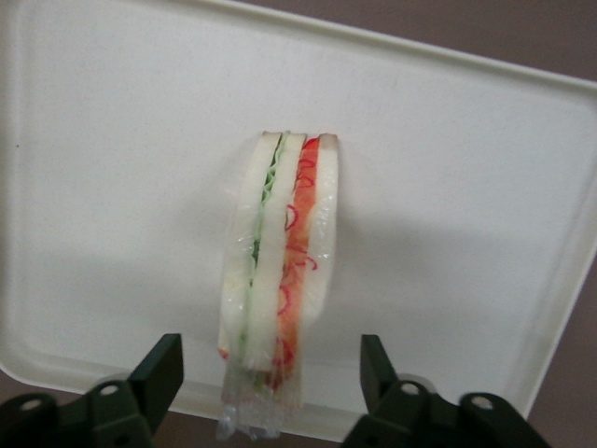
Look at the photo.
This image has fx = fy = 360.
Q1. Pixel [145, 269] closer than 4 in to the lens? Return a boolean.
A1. False

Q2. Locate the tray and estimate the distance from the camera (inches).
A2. [448, 187], 8.7 in

